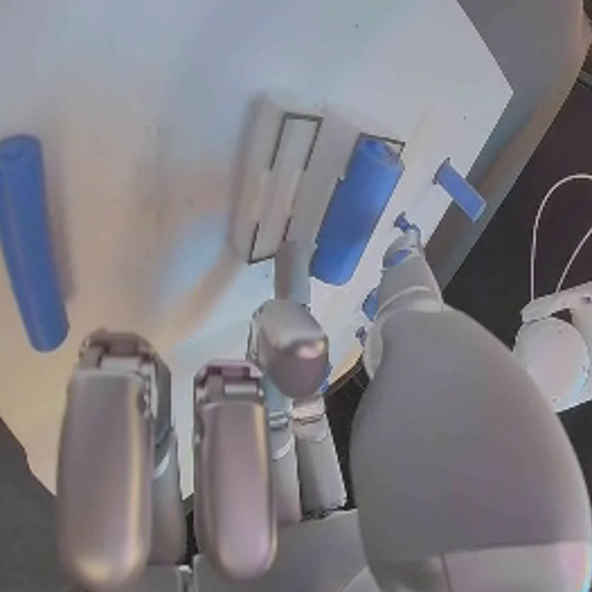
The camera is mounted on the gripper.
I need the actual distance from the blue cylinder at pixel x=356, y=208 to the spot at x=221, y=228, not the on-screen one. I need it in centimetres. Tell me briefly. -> About 5.9 cm apart.
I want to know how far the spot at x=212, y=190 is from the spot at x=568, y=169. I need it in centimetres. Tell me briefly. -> Estimated: 73.0 cm.
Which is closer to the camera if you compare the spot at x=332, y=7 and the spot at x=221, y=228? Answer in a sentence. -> It's the spot at x=332, y=7.
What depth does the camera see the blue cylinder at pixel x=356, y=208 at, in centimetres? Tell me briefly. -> 13.3 cm from the camera.
